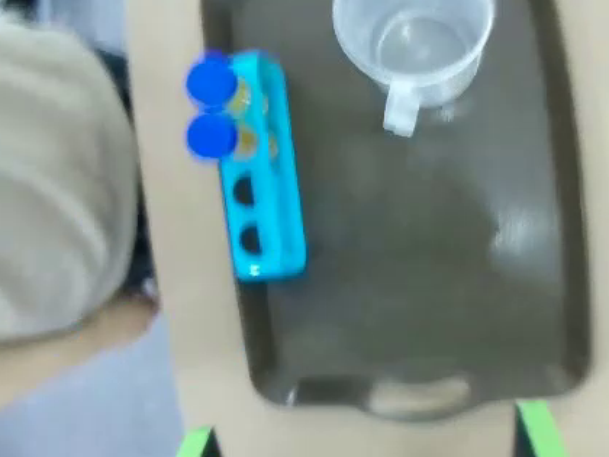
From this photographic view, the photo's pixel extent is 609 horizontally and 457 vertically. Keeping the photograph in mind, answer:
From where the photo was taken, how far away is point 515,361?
401mm

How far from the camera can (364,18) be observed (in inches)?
13.95

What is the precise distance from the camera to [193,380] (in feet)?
1.616

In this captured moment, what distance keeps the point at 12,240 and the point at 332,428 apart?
13.29 inches

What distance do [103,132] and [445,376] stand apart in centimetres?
41.2

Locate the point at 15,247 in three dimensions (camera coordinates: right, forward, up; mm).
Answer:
(-258, 422, -12)

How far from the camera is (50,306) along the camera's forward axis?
0.489 metres

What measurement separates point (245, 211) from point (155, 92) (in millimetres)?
173

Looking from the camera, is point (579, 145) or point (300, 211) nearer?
point (579, 145)

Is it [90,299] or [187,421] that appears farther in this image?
[90,299]

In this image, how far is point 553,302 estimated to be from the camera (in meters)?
0.389

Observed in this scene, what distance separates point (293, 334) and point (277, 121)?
7.18 inches

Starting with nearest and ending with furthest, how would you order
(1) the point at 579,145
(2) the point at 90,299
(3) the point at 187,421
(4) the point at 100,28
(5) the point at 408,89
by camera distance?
1. (5) the point at 408,89
2. (1) the point at 579,145
3. (3) the point at 187,421
4. (2) the point at 90,299
5. (4) the point at 100,28

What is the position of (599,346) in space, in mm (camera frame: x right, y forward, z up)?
(247, 385, -94)

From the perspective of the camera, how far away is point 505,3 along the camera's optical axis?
37.9 cm

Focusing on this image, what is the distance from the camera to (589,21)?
36.5 centimetres

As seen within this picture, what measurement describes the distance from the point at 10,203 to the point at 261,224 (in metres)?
0.227

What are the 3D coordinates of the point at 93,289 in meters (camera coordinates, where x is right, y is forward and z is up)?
(-0.229, 0.539, -0.062)

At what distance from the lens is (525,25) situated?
1.233 feet

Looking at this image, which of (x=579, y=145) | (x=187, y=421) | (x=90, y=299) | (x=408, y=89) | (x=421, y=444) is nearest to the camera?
(x=408, y=89)

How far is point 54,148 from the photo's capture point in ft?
1.498

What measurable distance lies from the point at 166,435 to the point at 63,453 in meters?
0.522

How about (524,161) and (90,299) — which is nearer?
(524,161)
